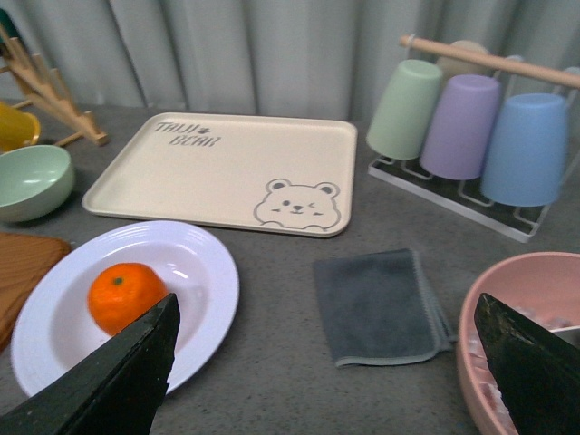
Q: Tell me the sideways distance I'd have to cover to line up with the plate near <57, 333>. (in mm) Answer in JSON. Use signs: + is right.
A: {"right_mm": -239}
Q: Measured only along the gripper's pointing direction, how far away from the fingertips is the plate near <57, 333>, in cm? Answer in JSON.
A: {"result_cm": 17.4}
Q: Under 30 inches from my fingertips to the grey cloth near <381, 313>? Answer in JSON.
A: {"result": true}
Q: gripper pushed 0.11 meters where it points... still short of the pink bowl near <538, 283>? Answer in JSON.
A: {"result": true}
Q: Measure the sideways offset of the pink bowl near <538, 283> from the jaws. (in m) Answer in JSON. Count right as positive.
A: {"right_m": 0.212}
